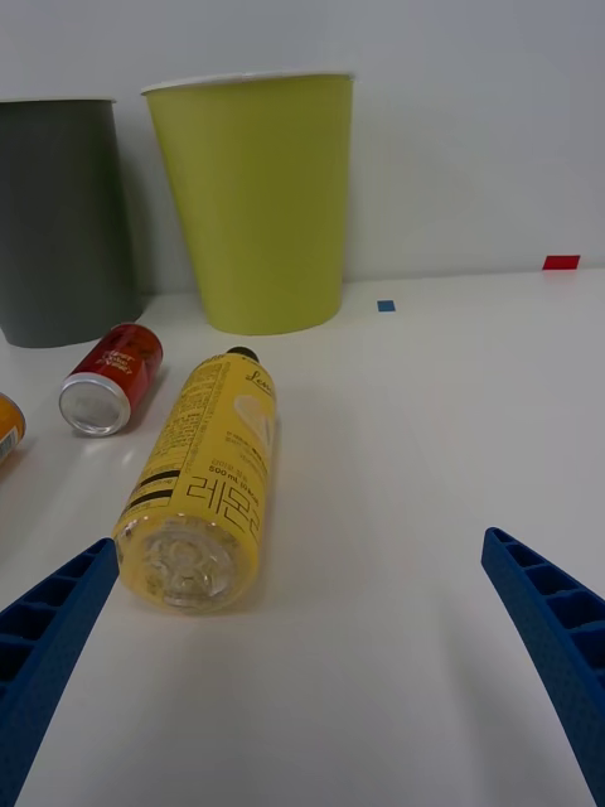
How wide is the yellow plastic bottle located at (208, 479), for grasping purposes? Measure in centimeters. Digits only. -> 6.2
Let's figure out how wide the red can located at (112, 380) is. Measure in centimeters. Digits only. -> 5.2
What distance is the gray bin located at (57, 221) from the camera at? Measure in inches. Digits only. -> 18.7
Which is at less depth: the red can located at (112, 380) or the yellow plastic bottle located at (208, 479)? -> yellow plastic bottle
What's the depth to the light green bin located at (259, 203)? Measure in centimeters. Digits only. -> 45.2
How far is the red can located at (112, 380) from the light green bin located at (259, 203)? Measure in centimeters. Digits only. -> 21.6
